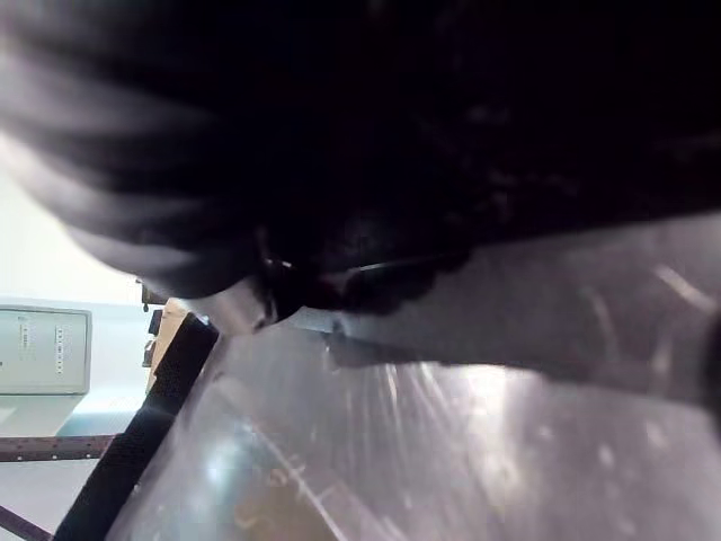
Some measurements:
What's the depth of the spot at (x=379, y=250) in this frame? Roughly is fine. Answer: 9 cm
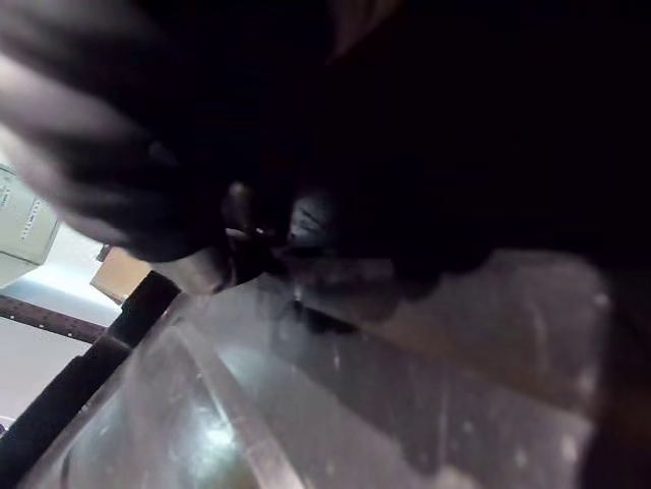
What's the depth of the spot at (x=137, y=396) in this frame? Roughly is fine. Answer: 18 cm
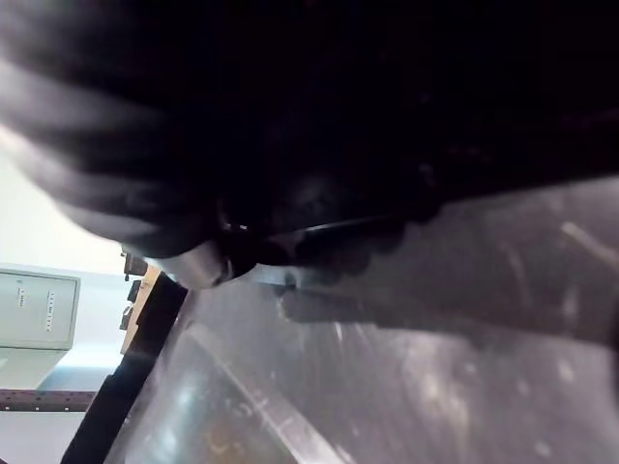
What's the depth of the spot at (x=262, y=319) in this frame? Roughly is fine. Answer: 12 cm
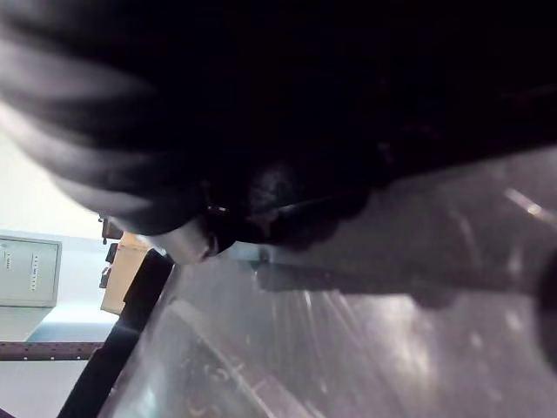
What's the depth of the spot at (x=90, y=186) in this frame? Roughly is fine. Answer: 6 cm
